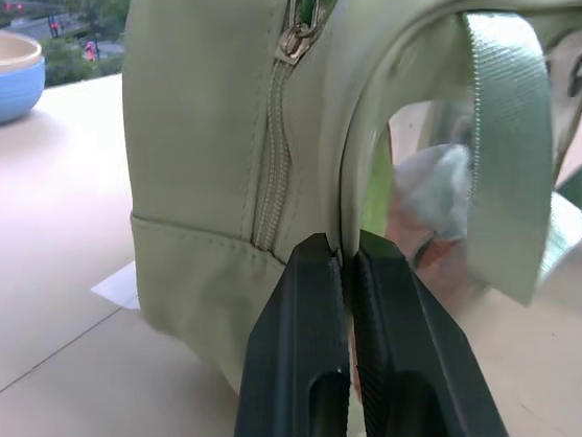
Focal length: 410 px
Question: Report the depth value at the spot at pixel [101, 344].
Answer: The scene depth at the spot at pixel [101, 344] is 196 millimeters.

Question: I need to know: is the spot at pixel [492, 410] nearer the camera than the spot at pixel [308, 28] is?
Answer: yes

Question: Give me the depth of the spot at pixel [401, 300].
Answer: Measured from the camera, the spot at pixel [401, 300] is 69 millimeters away.

Question: depth of the spot at pixel [308, 69]
Answer: The spot at pixel [308, 69] lies at roughly 101 millimeters from the camera.

Question: Could you estimate how far the spot at pixel [199, 232] is from the camera?
Answer: The scene depth at the spot at pixel [199, 232] is 136 millimeters.

Question: Any idea how far the spot at pixel [264, 203] is from the spot at pixel [492, 410]?
Answer: Going straight from the spot at pixel [264, 203] to the spot at pixel [492, 410] covers 82 millimeters.

